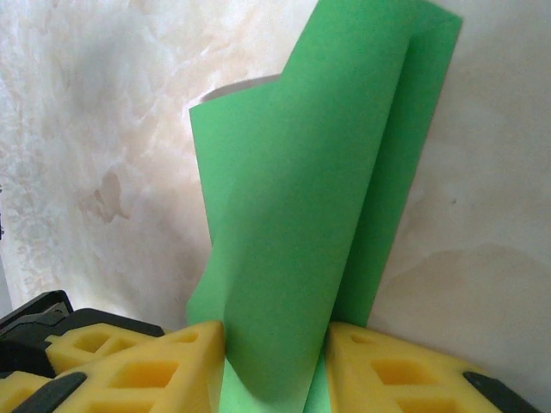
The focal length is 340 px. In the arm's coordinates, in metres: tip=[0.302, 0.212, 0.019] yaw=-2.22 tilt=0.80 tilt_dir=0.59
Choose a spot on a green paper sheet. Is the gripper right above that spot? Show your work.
Green paper sheet: at (272, 148)
Spot straight below the gripper: (277, 338)
Offset right in the image ≈ 0.004 m
Offset up in the image ≈ 0.052 m
Image right, in the arm's axes = (cos(yaw), sin(yaw)) = (cos(-2.22), sin(-2.22)) = (-0.605, -0.797)
Image up, in the arm's axes = (-sin(yaw), cos(yaw)) = (0.797, -0.605)
Move = offset right × image right + offset up × image up = 0.004 × (-0.605, -0.797) + 0.052 × (0.797, -0.605) = (0.039, -0.035) m
Goal = tip + move = (0.302, 0.212) + (0.039, -0.035) = (0.341, 0.177) m
Length of the move = √(0.039² + (-0.035)²) = 0.052 m
Lined up (within 0.02 m)? 0.052 ≥ 0.02, so no
